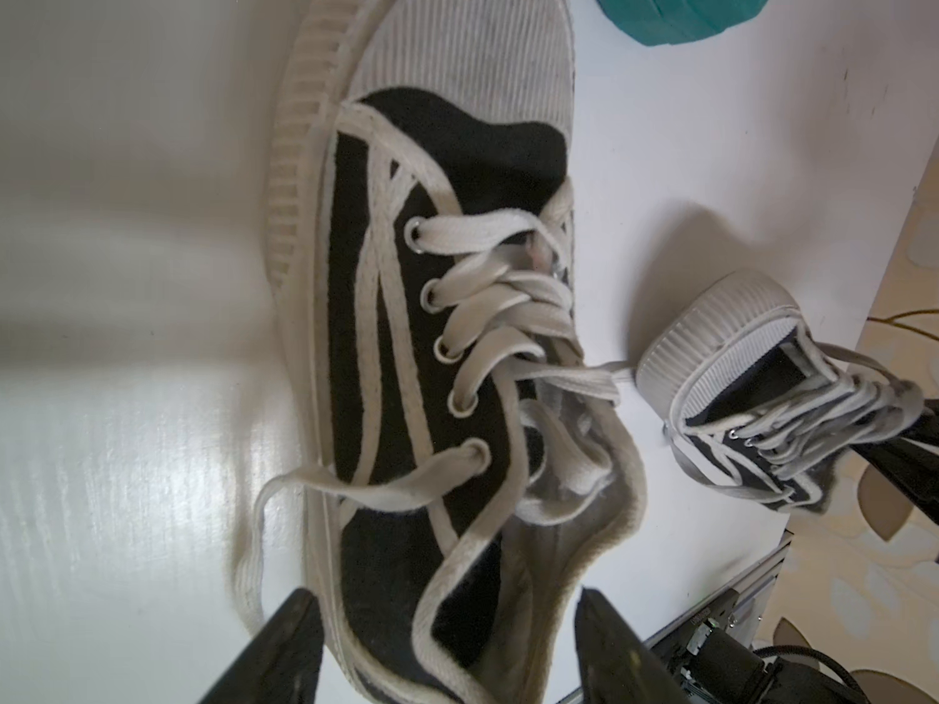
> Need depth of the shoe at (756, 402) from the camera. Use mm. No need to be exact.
250
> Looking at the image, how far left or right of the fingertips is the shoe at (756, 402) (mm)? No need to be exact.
right by 185
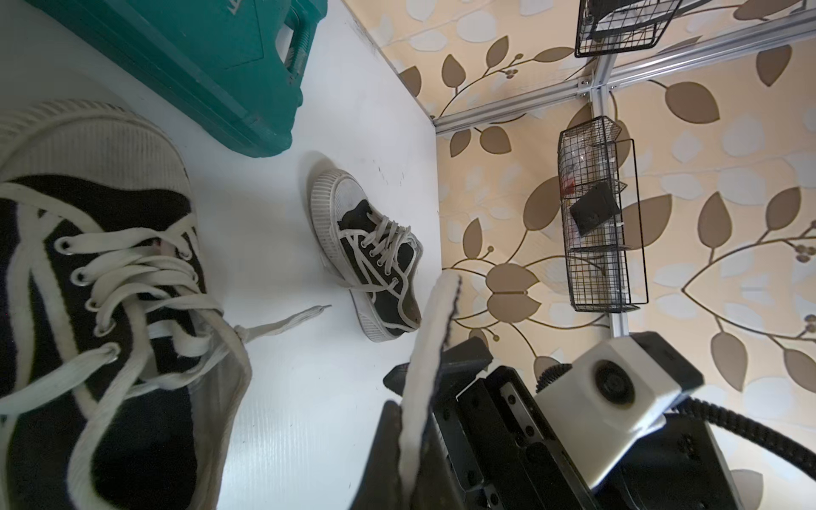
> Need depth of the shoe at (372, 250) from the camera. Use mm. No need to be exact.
351
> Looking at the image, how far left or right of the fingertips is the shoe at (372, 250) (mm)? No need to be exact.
left by 42
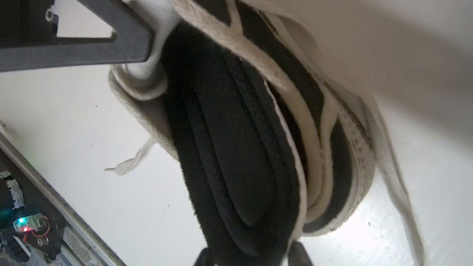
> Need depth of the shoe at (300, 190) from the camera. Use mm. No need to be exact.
93
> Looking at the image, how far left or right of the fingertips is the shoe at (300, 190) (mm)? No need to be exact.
right by 19
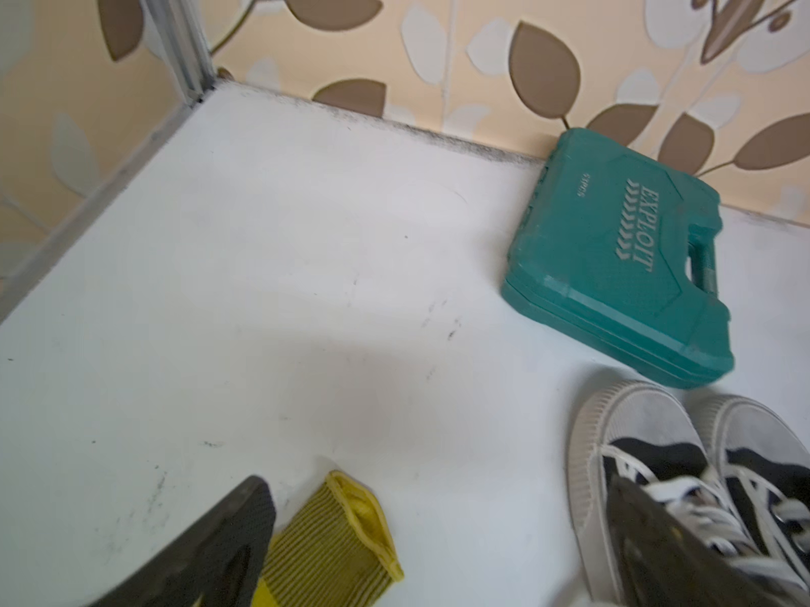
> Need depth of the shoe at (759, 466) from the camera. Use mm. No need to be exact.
235
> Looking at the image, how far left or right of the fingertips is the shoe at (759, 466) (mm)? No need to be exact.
right by 223
